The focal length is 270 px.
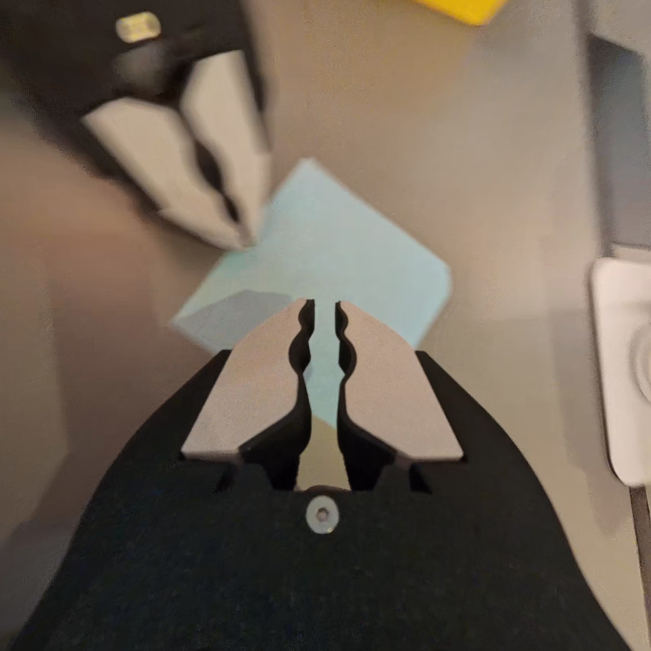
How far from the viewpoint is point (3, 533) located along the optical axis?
13.8cm

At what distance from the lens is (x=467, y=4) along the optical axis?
0.248 meters

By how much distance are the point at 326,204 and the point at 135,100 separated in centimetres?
12.4

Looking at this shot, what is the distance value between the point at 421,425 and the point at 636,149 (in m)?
0.480

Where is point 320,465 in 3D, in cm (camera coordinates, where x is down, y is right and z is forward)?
(9.6, -0.3, 18.7)

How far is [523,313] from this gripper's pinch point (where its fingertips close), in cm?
21.0

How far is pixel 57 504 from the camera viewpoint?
146mm

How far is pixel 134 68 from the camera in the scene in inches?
4.07

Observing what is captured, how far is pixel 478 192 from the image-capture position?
0.813 feet

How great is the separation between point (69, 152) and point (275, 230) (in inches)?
4.94

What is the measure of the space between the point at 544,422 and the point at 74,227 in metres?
0.382

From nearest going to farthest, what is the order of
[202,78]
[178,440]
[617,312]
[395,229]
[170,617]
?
[170,617]
[178,440]
[202,78]
[395,229]
[617,312]

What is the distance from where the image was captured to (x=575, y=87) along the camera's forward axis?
0.298m

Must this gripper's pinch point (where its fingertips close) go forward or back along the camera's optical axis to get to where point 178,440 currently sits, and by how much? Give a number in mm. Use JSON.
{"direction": "back", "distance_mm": 78}

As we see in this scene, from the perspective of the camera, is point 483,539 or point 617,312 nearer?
point 483,539

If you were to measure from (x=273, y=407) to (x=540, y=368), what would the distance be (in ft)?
0.901

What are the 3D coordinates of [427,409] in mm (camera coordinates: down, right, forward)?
(23, 28, 74)

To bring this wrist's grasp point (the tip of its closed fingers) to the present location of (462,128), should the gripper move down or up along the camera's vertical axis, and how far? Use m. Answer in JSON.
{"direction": "up", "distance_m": 0.169}

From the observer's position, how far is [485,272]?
0.242m

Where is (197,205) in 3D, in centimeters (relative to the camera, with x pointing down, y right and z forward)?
(-6.3, -6.7, 14.4)

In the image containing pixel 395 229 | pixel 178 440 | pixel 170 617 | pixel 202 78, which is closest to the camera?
pixel 170 617

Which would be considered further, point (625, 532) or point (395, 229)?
point (625, 532)

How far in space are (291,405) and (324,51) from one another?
0.909ft

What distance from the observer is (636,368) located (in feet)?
0.900

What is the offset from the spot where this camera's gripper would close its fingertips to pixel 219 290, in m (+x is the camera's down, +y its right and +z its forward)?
(-0.012, -0.069, 0.037)

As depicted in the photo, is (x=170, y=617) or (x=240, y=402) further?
(x=240, y=402)

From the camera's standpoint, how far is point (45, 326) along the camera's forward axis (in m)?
0.152
